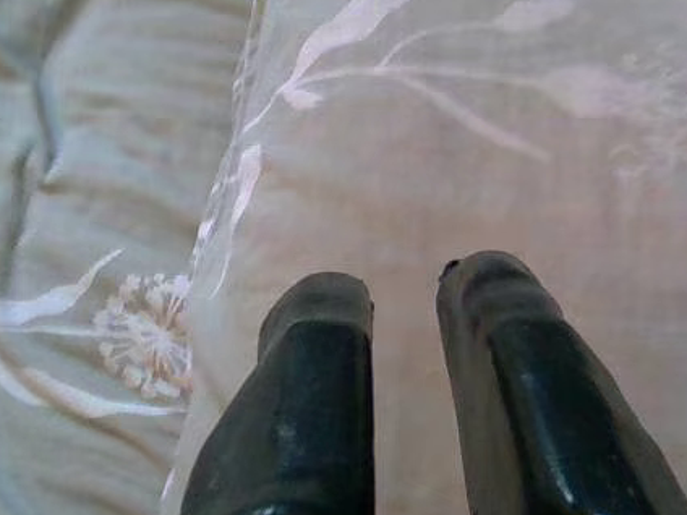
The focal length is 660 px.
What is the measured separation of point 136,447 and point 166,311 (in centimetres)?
6.3

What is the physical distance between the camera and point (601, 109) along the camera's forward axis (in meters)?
0.20

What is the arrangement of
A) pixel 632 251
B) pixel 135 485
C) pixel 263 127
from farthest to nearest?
1. pixel 135 485
2. pixel 263 127
3. pixel 632 251

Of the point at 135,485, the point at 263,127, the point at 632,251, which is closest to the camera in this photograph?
the point at 632,251

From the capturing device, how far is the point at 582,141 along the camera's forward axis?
199 millimetres

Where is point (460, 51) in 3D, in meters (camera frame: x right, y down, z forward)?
(0.039, -0.069, 0.220)

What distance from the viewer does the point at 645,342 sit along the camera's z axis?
173 millimetres

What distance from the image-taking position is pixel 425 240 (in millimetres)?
191

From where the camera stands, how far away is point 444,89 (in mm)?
213

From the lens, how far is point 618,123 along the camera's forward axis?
20.2 cm

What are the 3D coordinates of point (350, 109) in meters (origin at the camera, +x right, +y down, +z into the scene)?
(0.002, -0.048, 0.215)

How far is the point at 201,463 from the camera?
0.213 feet

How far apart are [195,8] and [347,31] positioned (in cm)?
20.4

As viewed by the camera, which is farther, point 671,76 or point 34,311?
point 34,311

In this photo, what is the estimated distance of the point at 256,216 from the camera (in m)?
0.21

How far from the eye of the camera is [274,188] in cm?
21.0

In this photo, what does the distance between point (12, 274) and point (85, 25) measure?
0.525ft

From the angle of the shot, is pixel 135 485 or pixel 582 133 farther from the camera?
pixel 135 485

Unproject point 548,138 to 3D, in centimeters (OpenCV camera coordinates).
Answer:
(6.4, -3.7, 20.0)

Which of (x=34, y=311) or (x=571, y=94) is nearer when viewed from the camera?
(x=571, y=94)

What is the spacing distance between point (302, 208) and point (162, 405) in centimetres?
14.0

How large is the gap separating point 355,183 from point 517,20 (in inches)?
3.31

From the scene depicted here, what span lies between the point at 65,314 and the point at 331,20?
0.616ft
